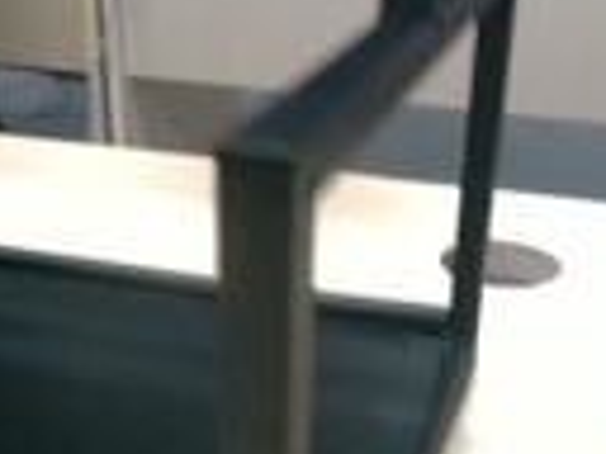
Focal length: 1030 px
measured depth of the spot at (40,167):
0.57 metres
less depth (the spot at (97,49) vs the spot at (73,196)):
The spot at (73,196)
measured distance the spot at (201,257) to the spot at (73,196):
0.10 metres
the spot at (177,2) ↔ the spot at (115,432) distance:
1.52 metres
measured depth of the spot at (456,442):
0.33 metres
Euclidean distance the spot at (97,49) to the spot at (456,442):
1.61 metres
